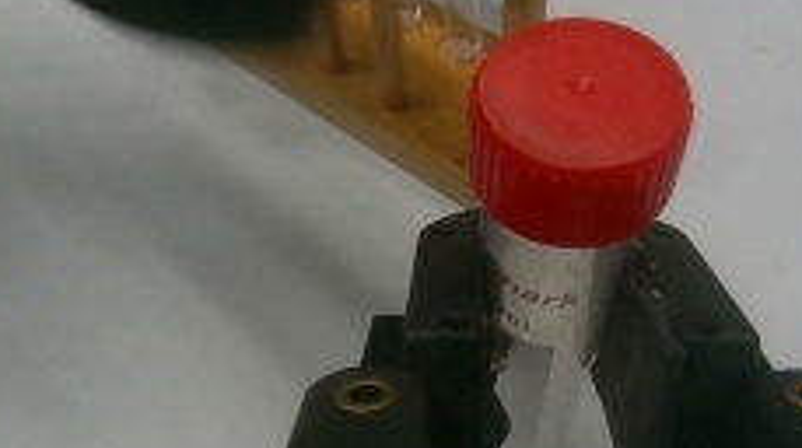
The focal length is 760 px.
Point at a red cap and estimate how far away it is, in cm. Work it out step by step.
Location: (579, 103)
Edges: (581, 19), (581, 246)
Apparent size = 246 − 19 = 227 px
Physical size ≈ 2.0 cm
Depth = focal length × physical size ÷ apparent size = 760 × 2.0 ÷ 227 = 6.7 cm
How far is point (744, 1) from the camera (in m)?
0.34
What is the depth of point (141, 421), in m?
0.21
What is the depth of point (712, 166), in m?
0.28
